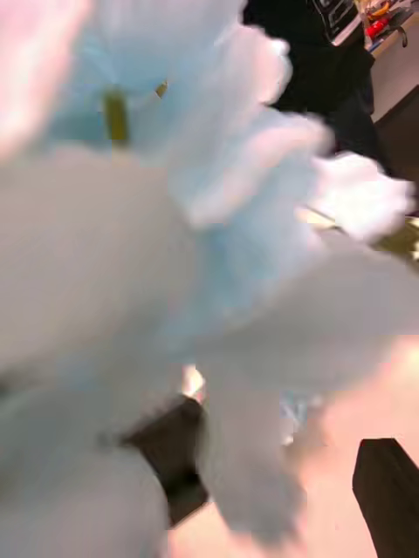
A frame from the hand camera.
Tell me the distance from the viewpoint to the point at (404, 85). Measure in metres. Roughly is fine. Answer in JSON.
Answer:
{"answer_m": 2.49}
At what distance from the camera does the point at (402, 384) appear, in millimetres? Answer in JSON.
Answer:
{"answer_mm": 377}
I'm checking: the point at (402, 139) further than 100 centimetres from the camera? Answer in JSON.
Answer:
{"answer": true}
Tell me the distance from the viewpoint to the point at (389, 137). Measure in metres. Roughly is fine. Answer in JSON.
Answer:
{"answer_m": 2.30}
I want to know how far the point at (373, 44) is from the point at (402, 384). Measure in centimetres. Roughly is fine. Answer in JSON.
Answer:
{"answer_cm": 173}
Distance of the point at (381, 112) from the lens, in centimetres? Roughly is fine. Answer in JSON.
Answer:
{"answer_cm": 248}
